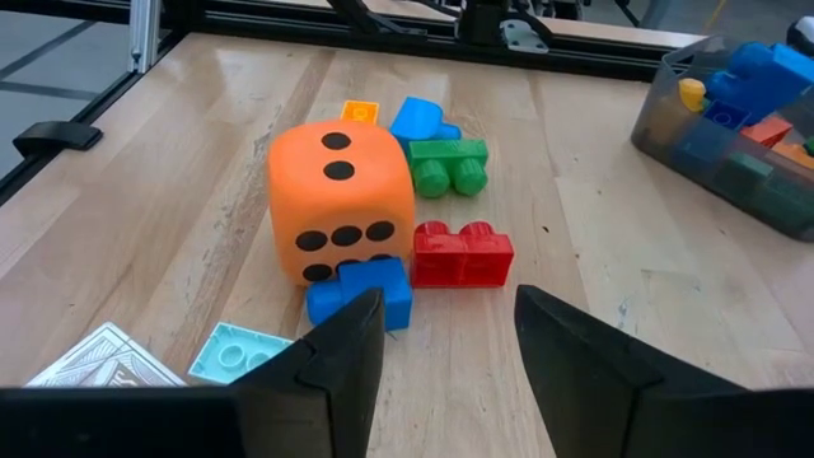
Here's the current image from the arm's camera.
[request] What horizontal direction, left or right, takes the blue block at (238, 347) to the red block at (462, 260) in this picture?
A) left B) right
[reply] B
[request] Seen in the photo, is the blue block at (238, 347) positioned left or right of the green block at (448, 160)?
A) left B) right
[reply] A
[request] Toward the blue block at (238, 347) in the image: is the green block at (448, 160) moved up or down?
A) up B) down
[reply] B
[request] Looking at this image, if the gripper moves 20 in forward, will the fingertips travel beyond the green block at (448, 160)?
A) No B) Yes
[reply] B
